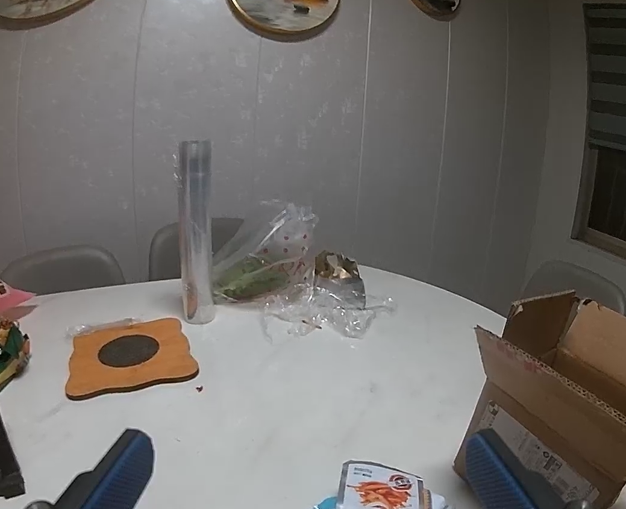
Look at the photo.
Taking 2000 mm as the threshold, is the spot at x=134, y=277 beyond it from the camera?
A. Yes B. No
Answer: B
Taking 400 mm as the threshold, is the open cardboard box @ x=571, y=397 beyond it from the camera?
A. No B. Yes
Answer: A
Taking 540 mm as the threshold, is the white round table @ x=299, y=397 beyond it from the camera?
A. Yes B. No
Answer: B
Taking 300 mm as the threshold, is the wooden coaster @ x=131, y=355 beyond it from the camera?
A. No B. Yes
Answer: B
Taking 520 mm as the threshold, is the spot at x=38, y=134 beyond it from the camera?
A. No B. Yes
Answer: B
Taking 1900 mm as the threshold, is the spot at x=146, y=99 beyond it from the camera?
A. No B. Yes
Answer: A
